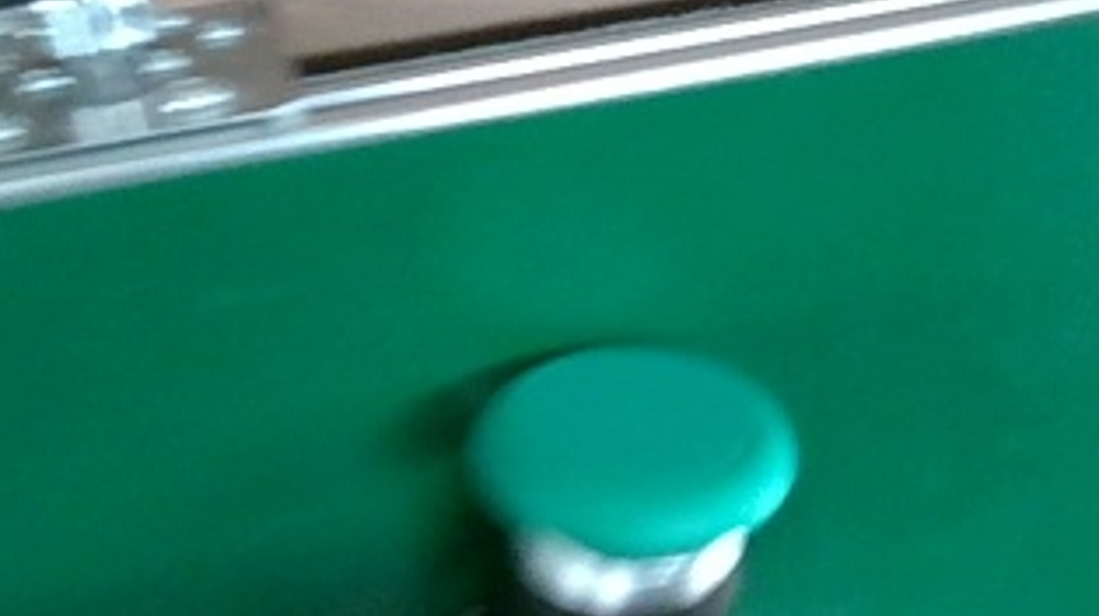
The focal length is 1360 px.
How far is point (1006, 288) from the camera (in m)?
0.20
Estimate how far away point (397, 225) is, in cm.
16.7
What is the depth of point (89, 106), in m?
0.17
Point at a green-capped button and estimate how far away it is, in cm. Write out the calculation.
Location: (621, 446)
Edges: (470, 453), (796, 453)
Apparent size = 796 − 470 = 326 px
Physical size ≈ 4.2 cm
Depth = focal length × physical size ÷ apparent size = 1360 × 4.2 ÷ 326 = 17.5 cm
